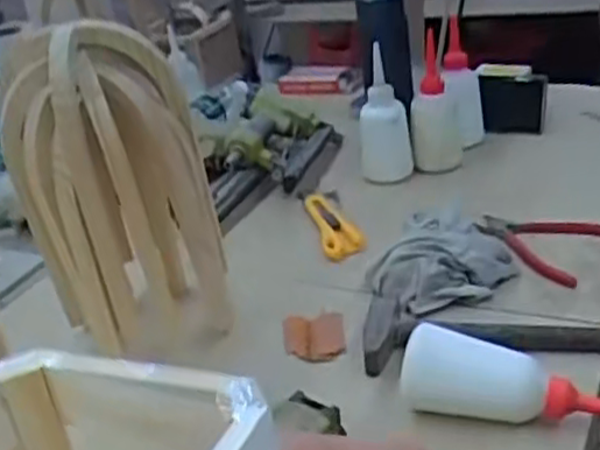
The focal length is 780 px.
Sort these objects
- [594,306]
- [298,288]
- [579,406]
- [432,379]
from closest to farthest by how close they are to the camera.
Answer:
[579,406], [432,379], [594,306], [298,288]

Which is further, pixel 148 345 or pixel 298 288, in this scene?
pixel 298 288

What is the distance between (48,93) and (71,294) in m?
0.194

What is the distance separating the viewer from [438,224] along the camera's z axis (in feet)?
2.446

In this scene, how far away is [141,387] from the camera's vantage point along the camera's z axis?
283 mm

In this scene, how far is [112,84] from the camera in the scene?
62.7 cm

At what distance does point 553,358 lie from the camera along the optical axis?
24.89 inches

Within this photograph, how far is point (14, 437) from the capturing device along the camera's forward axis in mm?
306

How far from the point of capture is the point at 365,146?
99.6 cm

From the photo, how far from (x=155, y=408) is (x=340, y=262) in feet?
1.776

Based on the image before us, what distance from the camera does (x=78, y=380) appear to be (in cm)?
29.5

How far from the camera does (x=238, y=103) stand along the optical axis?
121.2 centimetres

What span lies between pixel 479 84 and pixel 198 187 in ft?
1.444

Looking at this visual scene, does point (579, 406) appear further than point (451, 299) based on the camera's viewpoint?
No

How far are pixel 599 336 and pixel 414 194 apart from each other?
335mm

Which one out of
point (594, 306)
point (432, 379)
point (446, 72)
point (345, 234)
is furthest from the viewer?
point (446, 72)

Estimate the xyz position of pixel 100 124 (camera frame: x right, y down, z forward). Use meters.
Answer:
(-0.157, -0.079, 0.615)

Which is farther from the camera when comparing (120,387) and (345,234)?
(345,234)

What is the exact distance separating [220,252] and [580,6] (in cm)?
94.9

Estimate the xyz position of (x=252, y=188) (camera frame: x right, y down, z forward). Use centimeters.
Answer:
(-6.1, -4.7, 100.5)

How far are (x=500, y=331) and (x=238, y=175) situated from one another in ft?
1.514

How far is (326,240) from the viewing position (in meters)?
0.864

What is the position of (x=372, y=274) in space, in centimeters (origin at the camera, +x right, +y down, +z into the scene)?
(7.1, 4.9, 77.1)
